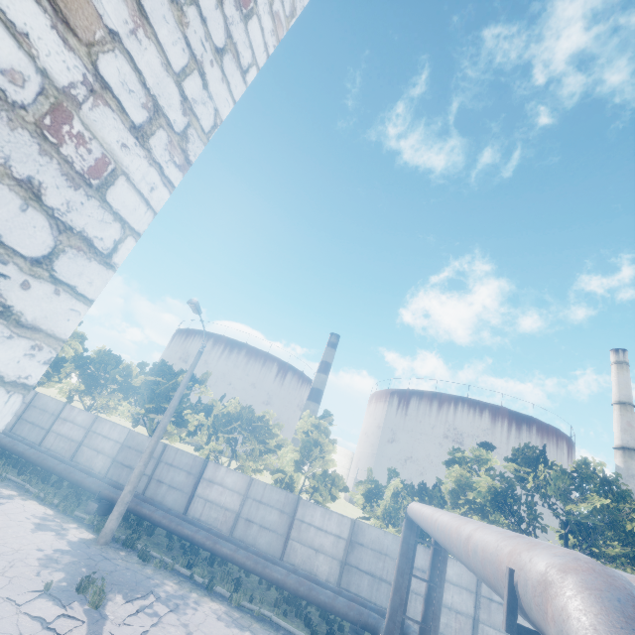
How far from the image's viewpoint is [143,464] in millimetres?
13859

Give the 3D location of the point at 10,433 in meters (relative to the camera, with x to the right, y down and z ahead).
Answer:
(-18.69, 7.04, 19.33)

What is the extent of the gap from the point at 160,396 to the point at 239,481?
27.7 ft

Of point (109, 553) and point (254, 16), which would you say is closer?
point (254, 16)

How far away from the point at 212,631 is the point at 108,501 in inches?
349

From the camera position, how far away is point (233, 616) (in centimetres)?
1100

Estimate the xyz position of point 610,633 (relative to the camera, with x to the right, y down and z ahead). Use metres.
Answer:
(1.40, 1.50, 1.51)

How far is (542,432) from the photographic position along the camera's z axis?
237 ft

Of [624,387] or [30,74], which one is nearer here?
[30,74]

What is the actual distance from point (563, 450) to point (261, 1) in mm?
96918

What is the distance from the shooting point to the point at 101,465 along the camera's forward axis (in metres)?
19.2

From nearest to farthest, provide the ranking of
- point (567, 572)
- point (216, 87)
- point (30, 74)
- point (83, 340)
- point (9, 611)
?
point (30, 74) < point (567, 572) < point (216, 87) < point (9, 611) < point (83, 340)

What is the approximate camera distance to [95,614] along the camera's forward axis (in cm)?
866

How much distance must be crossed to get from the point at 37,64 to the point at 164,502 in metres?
21.1

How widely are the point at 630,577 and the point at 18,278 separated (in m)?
5.07

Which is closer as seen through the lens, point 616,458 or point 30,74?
point 30,74

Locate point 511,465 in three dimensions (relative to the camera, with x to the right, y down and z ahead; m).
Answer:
(10.43, 7.98, 17.08)

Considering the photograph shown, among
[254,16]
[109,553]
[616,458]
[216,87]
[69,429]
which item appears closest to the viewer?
[216,87]

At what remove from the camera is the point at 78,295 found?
70.0 inches

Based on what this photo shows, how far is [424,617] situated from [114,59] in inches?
572

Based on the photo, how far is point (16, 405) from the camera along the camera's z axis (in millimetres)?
1599

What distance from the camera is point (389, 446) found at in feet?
261

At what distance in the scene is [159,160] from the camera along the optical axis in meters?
2.09
